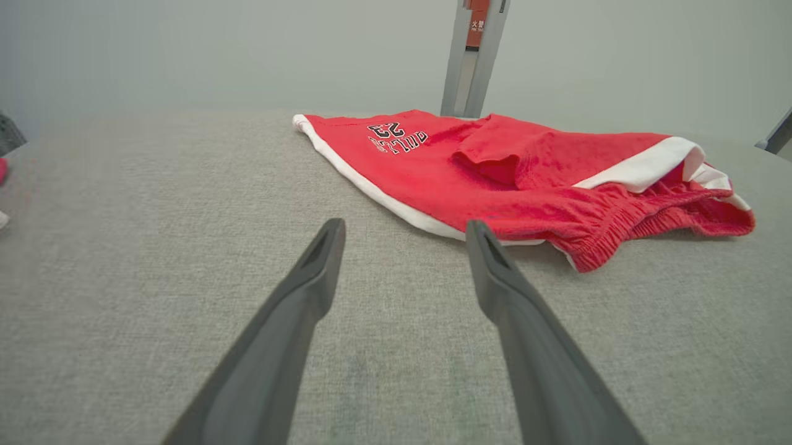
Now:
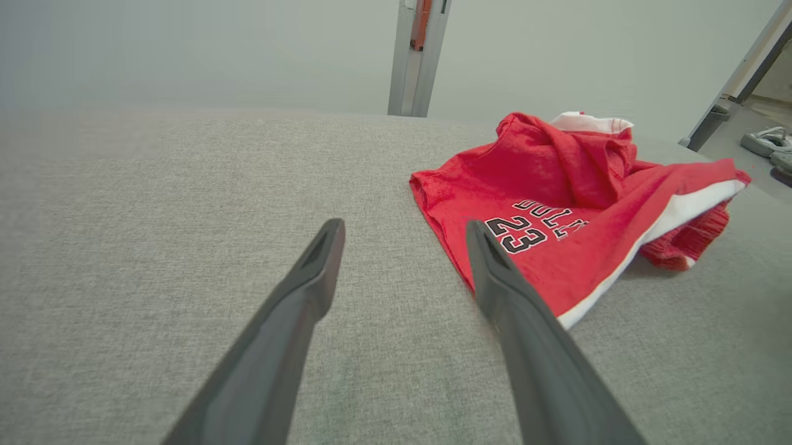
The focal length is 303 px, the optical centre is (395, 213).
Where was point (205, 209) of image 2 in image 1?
[290, 206]
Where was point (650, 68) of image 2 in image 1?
[725, 66]
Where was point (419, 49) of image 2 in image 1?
[475, 49]
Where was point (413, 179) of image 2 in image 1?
moved
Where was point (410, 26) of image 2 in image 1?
[467, 27]
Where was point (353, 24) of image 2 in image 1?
[410, 25]
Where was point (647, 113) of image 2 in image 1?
[720, 114]
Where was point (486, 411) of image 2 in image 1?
hidden
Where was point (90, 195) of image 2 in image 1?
[186, 189]
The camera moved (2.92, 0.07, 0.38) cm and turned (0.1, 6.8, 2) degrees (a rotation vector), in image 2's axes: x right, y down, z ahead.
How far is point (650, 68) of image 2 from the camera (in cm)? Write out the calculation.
In image 1: (725, 66)
Lens distortion: too large to triangulate
Depth ~ 76.8 cm
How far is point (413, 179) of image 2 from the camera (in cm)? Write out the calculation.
In image 1: it moved, so can't triangulate
Depth ~ 25.2 cm
